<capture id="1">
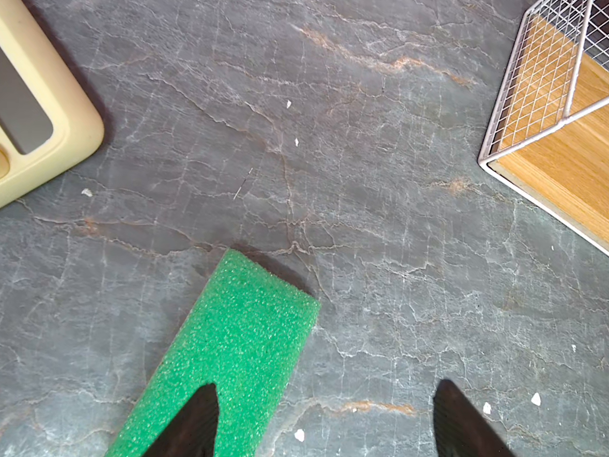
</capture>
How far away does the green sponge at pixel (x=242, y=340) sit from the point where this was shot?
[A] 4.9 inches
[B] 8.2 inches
[B] 8.2 inches

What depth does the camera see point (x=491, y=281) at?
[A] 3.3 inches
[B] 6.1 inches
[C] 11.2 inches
[C] 11.2 inches

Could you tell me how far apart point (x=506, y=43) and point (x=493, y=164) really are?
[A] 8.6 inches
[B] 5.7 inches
[B] 5.7 inches

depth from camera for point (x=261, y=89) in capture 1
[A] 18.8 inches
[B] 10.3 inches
[B] 10.3 inches

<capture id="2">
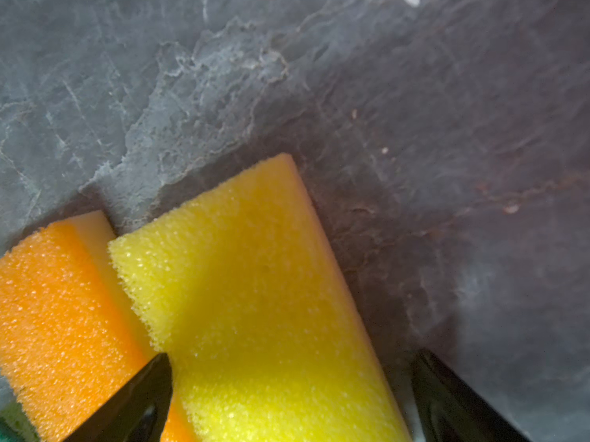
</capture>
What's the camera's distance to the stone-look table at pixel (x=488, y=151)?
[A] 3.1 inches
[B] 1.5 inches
[A] 3.1 inches

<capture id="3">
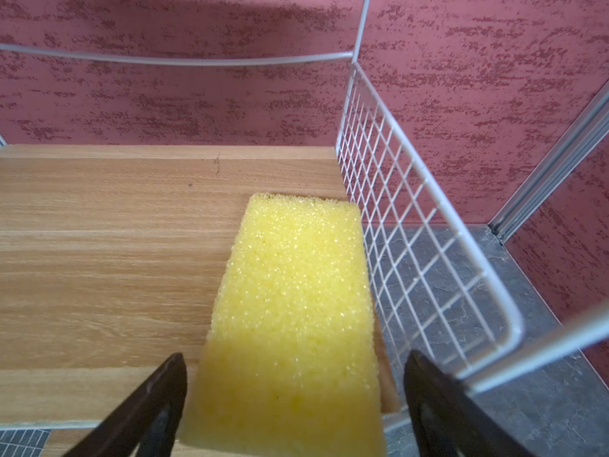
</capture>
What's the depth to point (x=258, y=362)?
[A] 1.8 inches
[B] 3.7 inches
[B] 3.7 inches

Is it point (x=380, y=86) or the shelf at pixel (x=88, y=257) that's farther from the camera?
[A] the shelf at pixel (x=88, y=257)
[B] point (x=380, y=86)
[B] point (x=380, y=86)

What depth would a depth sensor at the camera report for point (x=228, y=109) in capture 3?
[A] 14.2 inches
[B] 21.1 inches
[A] 14.2 inches

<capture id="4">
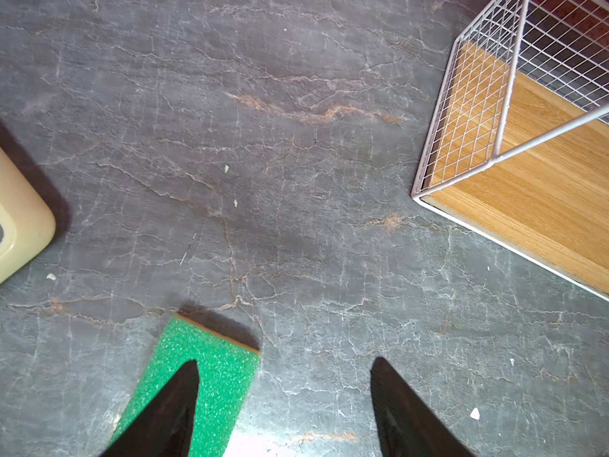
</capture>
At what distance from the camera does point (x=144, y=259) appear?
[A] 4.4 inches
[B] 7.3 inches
[B] 7.3 inches

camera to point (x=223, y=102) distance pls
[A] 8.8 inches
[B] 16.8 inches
[A] 8.8 inches

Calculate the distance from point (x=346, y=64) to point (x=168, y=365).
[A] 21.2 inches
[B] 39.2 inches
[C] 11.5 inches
[C] 11.5 inches

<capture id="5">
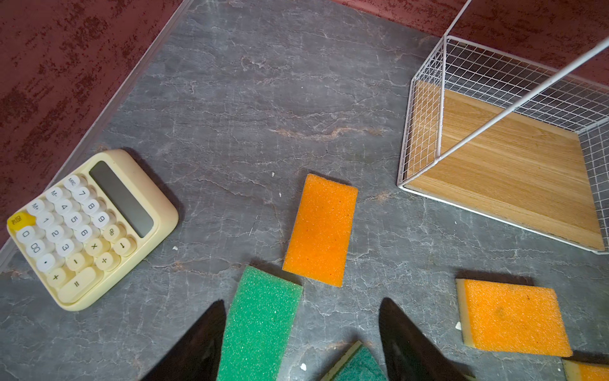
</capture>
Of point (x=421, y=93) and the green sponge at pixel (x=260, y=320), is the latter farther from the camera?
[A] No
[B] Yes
[A] No

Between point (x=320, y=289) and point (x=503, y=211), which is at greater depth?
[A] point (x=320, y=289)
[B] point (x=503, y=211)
[B] point (x=503, y=211)

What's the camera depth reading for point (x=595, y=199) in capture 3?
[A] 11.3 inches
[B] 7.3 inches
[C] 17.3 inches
[C] 17.3 inches

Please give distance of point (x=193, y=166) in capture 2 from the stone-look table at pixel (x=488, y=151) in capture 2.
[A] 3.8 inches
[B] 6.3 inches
[A] 3.8 inches

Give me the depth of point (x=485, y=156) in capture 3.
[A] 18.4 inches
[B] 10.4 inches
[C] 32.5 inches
[A] 18.4 inches

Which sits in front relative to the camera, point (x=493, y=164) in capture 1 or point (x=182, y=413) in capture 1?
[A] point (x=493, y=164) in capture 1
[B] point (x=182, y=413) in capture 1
[B] point (x=182, y=413) in capture 1

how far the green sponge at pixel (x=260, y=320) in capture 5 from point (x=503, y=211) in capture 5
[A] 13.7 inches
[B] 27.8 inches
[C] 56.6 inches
[A] 13.7 inches

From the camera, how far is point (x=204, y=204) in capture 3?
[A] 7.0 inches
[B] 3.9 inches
[A] 7.0 inches

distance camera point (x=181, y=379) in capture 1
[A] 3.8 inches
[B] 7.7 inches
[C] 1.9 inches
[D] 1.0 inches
[B] 7.7 inches

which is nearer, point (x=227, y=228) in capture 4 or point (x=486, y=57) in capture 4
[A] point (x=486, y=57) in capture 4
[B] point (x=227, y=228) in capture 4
[B] point (x=227, y=228) in capture 4

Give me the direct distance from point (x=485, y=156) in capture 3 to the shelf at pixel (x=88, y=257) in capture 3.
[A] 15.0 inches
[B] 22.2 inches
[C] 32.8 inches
[B] 22.2 inches

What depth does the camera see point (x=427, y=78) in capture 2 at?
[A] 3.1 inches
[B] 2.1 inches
[A] 3.1 inches

